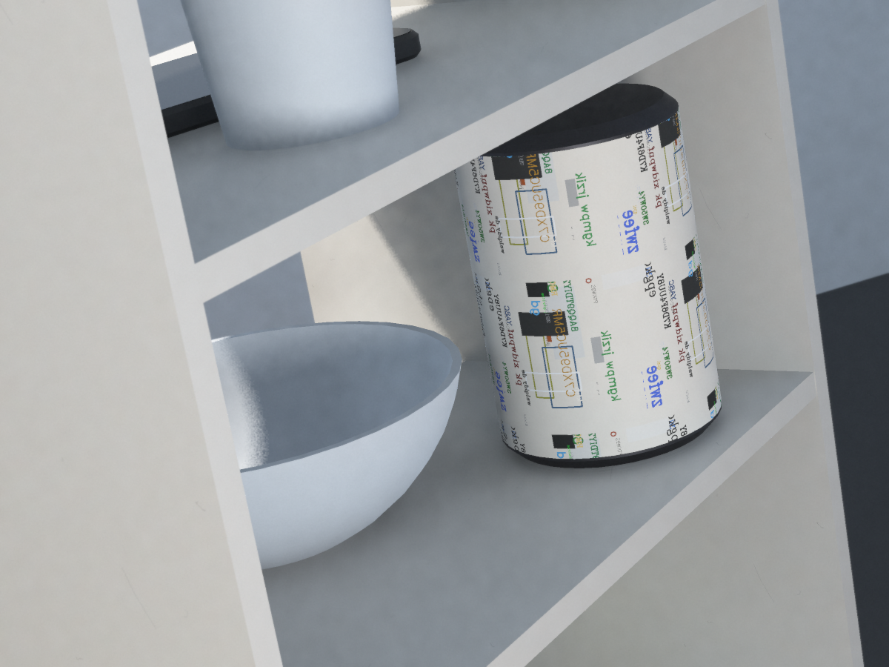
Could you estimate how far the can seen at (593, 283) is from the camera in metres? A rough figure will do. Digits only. 0.65
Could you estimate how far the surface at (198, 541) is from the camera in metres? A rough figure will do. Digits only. 0.47
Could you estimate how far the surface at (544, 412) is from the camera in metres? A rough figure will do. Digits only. 0.67
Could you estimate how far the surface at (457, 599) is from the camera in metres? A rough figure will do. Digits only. 0.60
